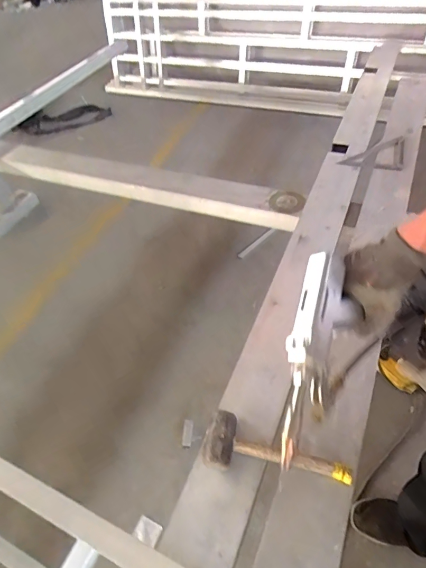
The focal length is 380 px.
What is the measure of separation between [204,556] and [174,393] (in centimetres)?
85.1

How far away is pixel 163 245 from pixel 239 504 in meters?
1.137

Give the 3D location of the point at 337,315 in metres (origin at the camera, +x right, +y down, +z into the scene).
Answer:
(0.148, 0.037, 0.452)

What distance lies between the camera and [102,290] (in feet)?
5.172

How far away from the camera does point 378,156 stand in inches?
49.39

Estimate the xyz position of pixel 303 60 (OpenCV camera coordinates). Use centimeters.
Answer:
(55.2, -136.9, 233.5)

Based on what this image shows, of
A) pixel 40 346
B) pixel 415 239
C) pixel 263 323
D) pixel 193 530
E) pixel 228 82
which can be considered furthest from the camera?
pixel 228 82

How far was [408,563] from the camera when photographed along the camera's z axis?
1.053 metres

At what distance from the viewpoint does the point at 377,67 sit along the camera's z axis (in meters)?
1.721

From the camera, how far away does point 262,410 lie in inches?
29.75

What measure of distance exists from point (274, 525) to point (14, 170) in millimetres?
1716

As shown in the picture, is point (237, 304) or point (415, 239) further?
point (237, 304)

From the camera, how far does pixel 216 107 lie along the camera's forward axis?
254.8 centimetres

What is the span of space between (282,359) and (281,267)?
0.275m

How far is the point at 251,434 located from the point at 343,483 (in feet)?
0.563

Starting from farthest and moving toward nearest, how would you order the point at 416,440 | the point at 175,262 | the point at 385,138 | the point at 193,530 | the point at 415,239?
1. the point at 175,262
2. the point at 385,138
3. the point at 416,440
4. the point at 193,530
5. the point at 415,239

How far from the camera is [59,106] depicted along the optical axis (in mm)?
2268

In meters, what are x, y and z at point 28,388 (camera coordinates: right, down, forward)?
(-0.759, 0.429, 1.564)

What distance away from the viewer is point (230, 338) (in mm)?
1570

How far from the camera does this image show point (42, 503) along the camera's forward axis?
2.108 feet

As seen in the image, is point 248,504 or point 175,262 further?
point 175,262

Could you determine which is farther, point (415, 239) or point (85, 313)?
point (85, 313)

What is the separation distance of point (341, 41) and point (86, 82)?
5.264 feet
